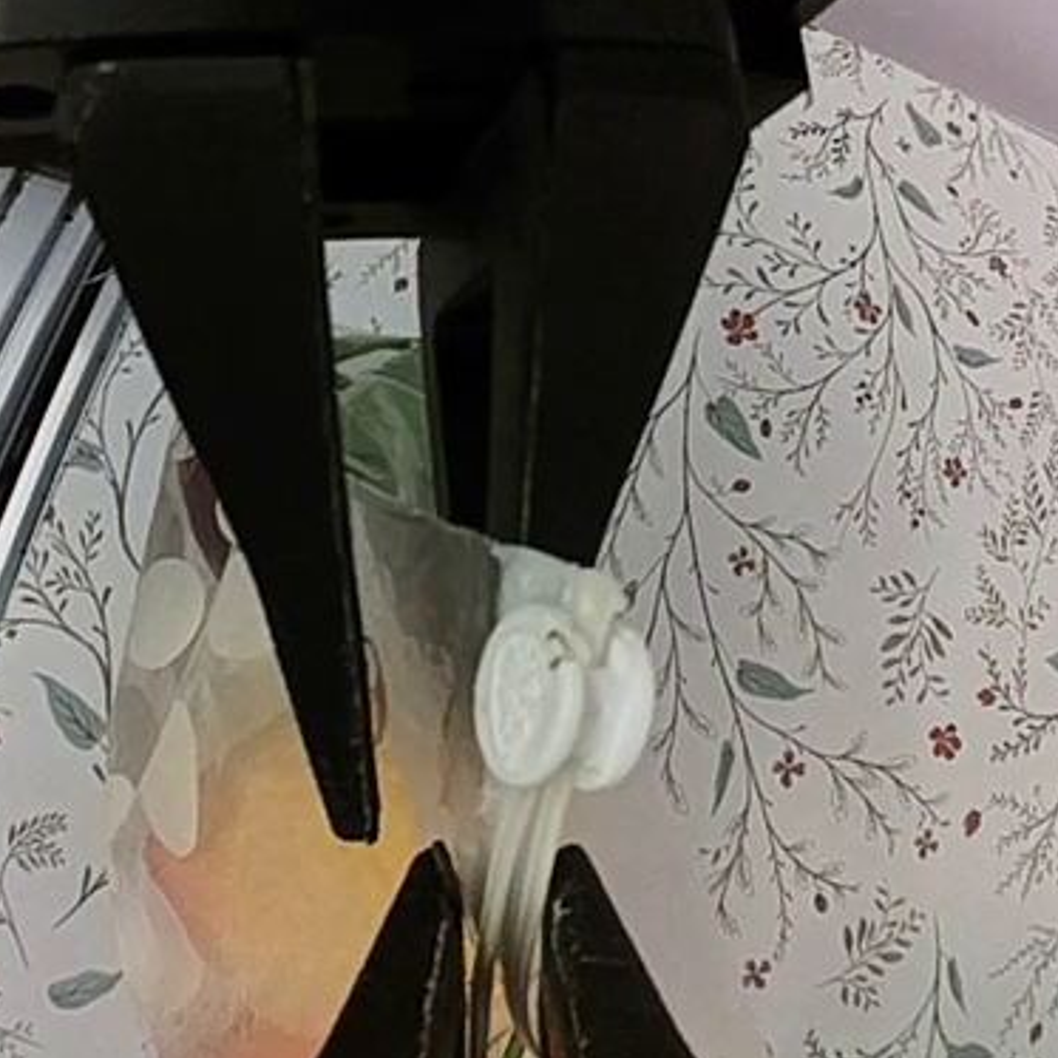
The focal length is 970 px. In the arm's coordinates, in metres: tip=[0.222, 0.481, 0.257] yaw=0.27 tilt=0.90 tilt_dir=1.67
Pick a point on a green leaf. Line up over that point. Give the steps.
Green leaf: pixel (80, 727)
Where the gripper would land: (499, 882)
Gap right in the image ≈ -0.099 m
Gap up in the image ≈ 0.034 m
Image right, in the arm's axes = (cos(yaw), sin(yaw)) = (cos(0.27), sin(0.27)) = (0.964, 0.267)
Image up, in the arm's axes = (-sin(yaw), cos(yaw)) = (-0.267, 0.964)
Move = gap right · image right + gap up · image up = -0.099 · (0.964, 0.267) + 0.034 · (-0.267, 0.964) = (-0.105, 0.006) m
Target = tip + move = (0.222, 0.481) + (-0.105, 0.006) = (0.117, 0.487) m
Length of the move = √((-0.105)² + 0.006²) = 0.105 m
Lined up already (within 0.02 m)? 0.105 ≥ 0.02, so no
